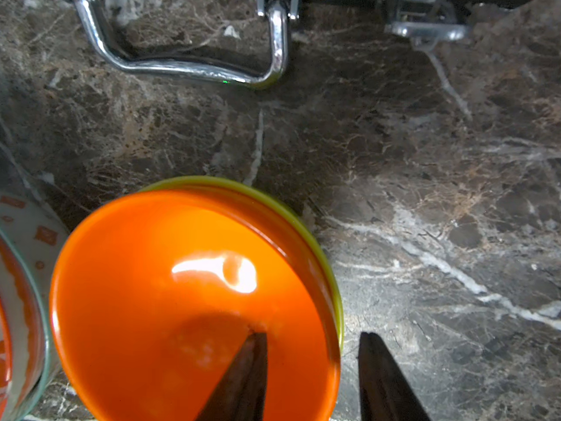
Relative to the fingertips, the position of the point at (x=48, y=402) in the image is lower.
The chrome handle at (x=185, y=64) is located 5 in from the end effector's fingertips.
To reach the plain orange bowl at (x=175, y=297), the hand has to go left.
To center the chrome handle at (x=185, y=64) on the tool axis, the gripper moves 3 in to the left and 3 in up.
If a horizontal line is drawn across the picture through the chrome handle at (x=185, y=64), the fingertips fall below it.
